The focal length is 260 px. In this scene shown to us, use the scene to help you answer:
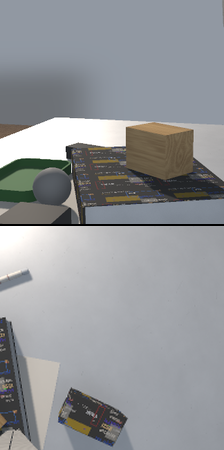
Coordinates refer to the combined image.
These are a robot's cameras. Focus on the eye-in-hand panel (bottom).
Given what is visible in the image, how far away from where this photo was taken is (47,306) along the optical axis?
35.5 cm

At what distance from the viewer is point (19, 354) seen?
0.34 meters

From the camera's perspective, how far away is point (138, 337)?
375 mm

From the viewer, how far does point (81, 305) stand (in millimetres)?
364

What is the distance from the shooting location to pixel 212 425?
0.39 m

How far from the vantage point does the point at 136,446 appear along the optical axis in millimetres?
361

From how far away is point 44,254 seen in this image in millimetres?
362

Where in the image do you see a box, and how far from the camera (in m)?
(92, 417), 0.295 m
